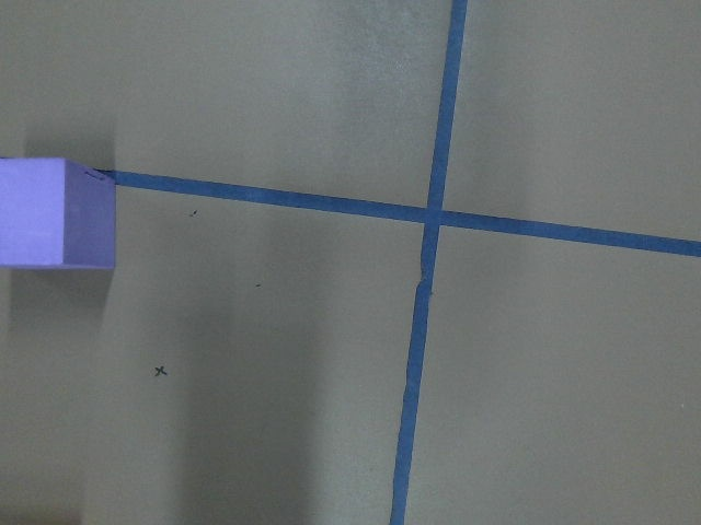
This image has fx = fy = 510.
Input: Estimate the true distance between pixel 538,109 and pixel 620,256. Measure in centimetres. Just the number.
Output: 11.2
Input: What is the depth value of pixel 620,256 (centimetres)? Just the number.
Output: 33.6
Input: From the camera, how far is pixel 179,443 (centimetres)? Just the number.
Output: 33.0
Input: how far apart pixel 624,275 and pixel 232,493
Measure in centimetres. Just the number.
Output: 29.5
Input: what is distance of pixel 175,496 to the camera
Measure in centimetres. Just the number.
Output: 32.9
Input: Depth estimate for pixel 538,109, please. Measure in centimetres. Just the number.
Output: 34.0
Input: In this picture, how far from the camera is pixel 624,275 (centimetres)? Just the number.
Output: 33.6
